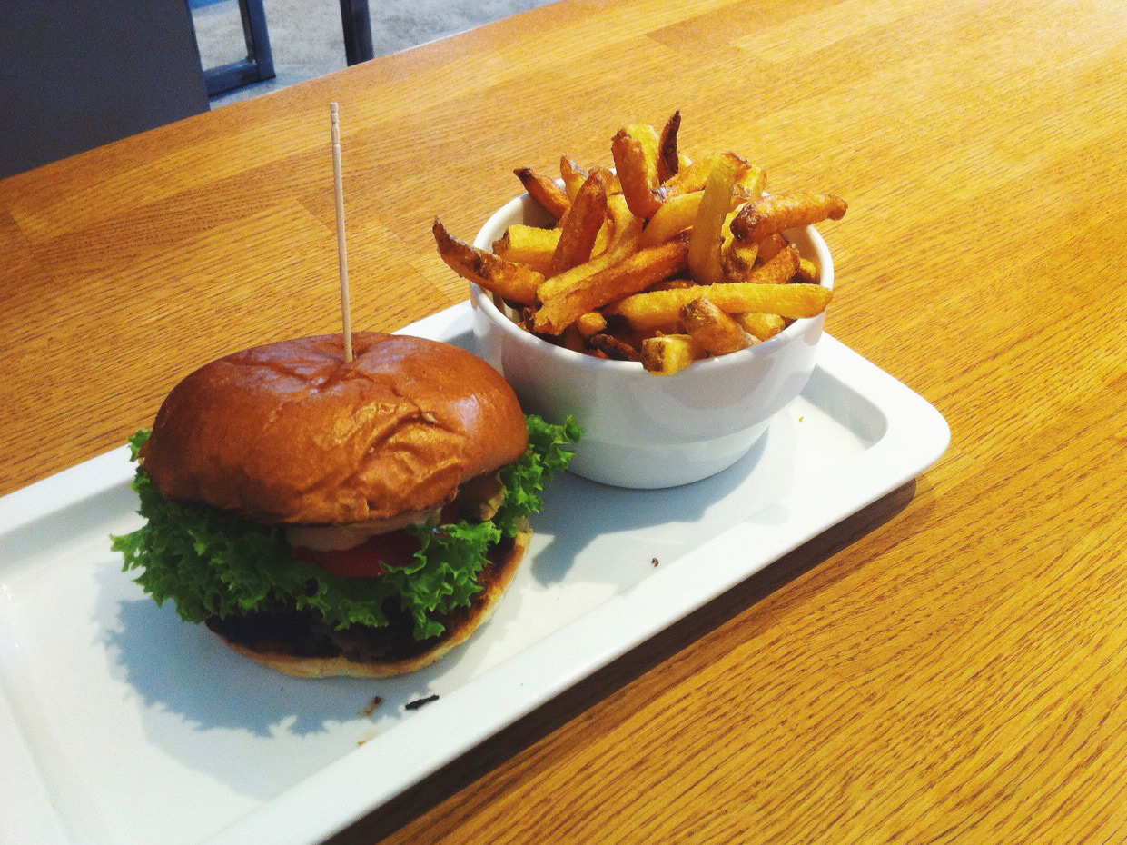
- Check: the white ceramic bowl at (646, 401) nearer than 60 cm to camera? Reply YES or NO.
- YES
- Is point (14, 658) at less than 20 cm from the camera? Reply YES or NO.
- NO
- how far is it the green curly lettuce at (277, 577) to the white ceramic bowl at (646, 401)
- ~11.8 cm
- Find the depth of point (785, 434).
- ~49.3 cm
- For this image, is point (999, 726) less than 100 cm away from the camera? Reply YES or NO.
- YES
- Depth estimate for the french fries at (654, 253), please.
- ~42.3 cm
